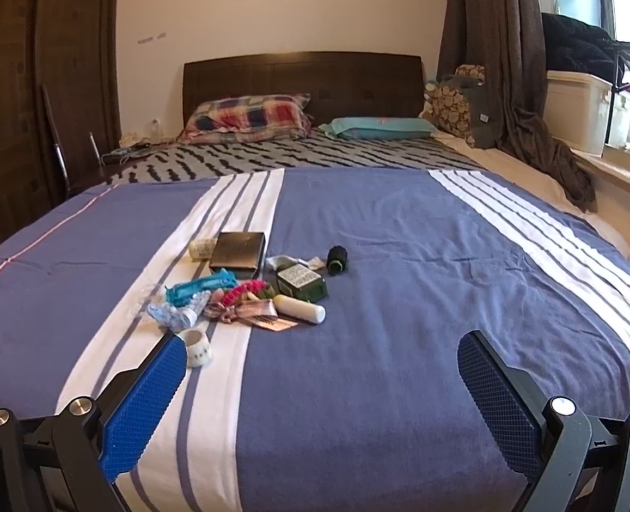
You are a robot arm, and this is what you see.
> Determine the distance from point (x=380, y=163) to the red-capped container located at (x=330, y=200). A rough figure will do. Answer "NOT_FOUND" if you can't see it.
NOT_FOUND
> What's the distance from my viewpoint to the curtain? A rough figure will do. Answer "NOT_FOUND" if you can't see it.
42 inches
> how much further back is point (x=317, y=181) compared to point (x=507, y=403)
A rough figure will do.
32 inches
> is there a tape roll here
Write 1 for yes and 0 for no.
1
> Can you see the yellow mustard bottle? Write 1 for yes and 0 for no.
0
